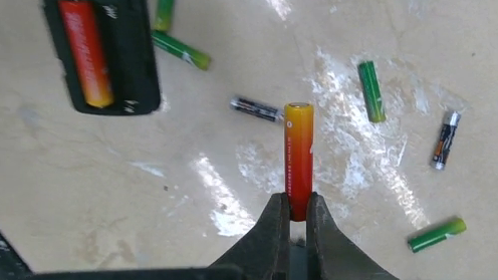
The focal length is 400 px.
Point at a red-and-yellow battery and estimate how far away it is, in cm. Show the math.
Position in the image: (77, 13)
Opposite edges: (74, 1), (103, 107)
Apparent size = sqrt((103 - 74)^2 + (107 - 1)^2) = 110 px
Real size ≈ 4.1 cm
Distance from the camera = focal length * real size / apparent size = 400 * 4.1 / 110 = 14.9 cm
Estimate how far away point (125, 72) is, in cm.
15.7
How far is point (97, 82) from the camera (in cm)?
15.6
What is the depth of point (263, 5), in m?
0.28
